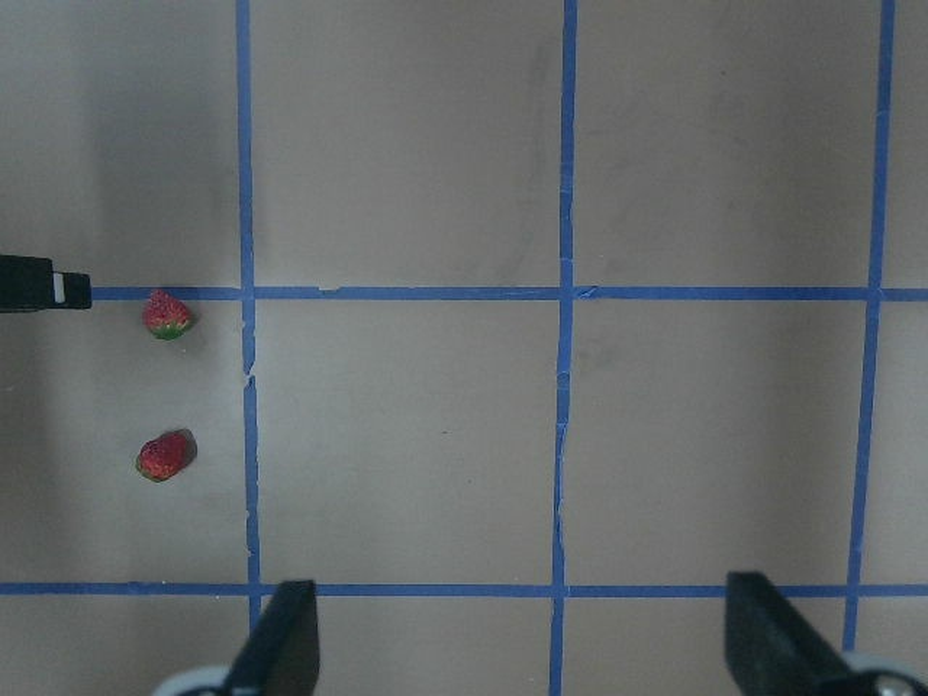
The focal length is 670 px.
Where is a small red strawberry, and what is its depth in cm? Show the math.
Position in the image: (166, 315)
Edge pixels: (145, 305), (186, 330)
Size in pixels = √((186 - 145)² + (330 - 305)²) = 48 px
Real size ≈ 3.4 cm
Distance = focal length × real size / size in pixels = 670 × 3.4 / 48 = 47.5 cm
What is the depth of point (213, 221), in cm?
51.1
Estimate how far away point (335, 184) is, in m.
0.508
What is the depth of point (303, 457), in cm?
53.0
